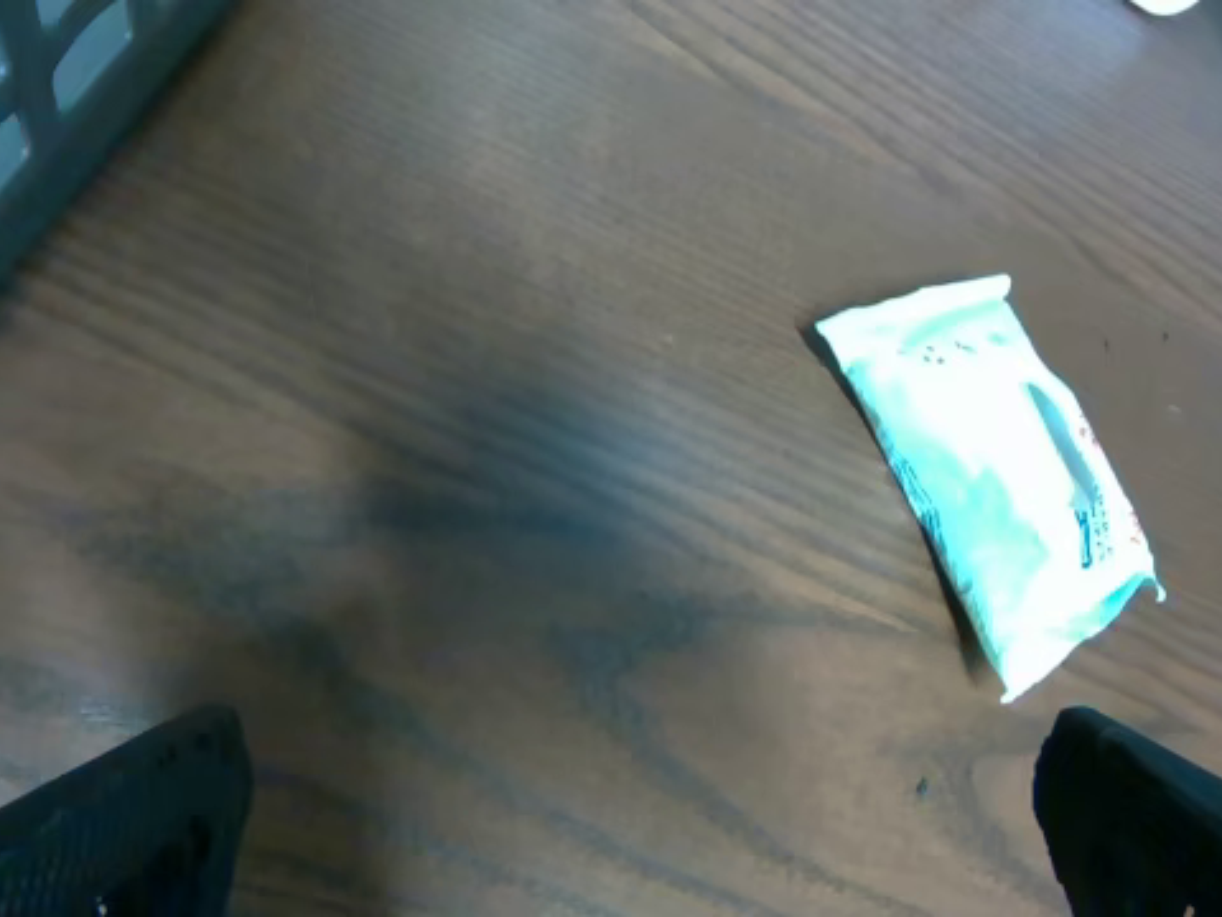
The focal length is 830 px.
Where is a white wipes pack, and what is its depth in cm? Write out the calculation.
Location: (991, 447)
Edge pixels: (912, 293), (1084, 637)
Size in pixels = √((1084 - 912)² + (637 - 293)²) = 385 px
Real size ≈ 11.9 cm
Distance = focal length × real size / size in pixels = 830 × 11.9 / 385 = 25.7 cm
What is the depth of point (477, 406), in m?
0.213
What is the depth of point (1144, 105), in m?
0.402
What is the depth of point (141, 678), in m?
0.165
